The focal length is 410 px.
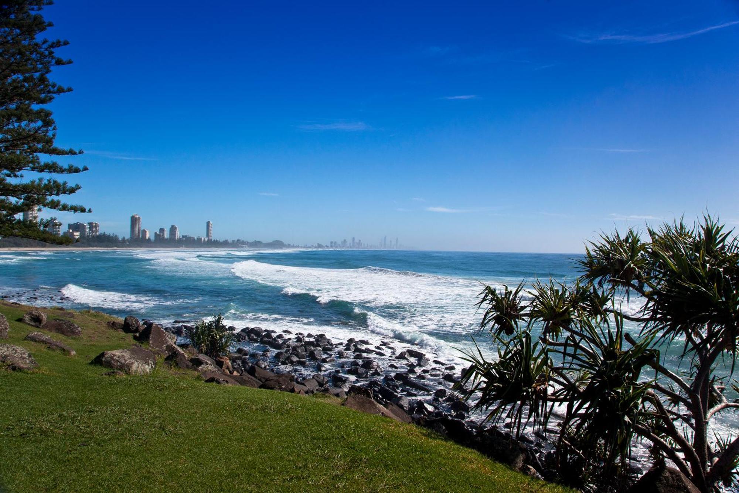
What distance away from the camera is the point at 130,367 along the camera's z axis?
11484 millimetres

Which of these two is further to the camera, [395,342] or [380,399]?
[395,342]

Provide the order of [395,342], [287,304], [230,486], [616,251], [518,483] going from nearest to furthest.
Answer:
[230,486]
[518,483]
[616,251]
[395,342]
[287,304]

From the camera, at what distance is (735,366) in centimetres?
1778

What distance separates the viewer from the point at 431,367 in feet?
58.9

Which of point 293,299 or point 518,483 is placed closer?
point 518,483

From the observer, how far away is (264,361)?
60.5 feet

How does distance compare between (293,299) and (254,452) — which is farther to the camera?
(293,299)

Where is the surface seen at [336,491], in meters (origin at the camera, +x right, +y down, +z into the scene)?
(-0.46, 3.48, 5.80)

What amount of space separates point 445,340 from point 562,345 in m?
15.8

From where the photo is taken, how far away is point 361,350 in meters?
20.3

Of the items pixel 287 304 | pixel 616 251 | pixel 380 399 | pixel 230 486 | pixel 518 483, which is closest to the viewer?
pixel 230 486

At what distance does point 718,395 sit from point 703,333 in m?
6.60

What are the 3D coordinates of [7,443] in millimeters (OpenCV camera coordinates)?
(-5659, 3080, 6379)

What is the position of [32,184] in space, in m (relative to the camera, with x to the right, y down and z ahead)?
(-14.74, -2.71, 17.83)

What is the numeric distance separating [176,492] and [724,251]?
938 centimetres

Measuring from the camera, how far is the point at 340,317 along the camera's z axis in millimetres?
28547

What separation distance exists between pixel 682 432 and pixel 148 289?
131 ft

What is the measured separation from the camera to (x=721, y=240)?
7.19 metres

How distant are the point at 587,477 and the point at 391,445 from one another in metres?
3.70

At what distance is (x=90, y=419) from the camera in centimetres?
743

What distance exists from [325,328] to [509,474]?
62.3ft

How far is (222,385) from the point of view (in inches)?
429
